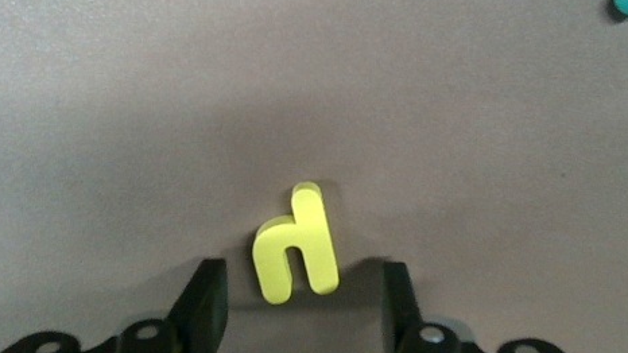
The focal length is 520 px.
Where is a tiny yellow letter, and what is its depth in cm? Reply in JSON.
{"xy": [298, 241], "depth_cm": 15.1}
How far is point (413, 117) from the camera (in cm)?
15.3
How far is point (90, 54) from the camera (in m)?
0.145
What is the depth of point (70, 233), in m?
0.156
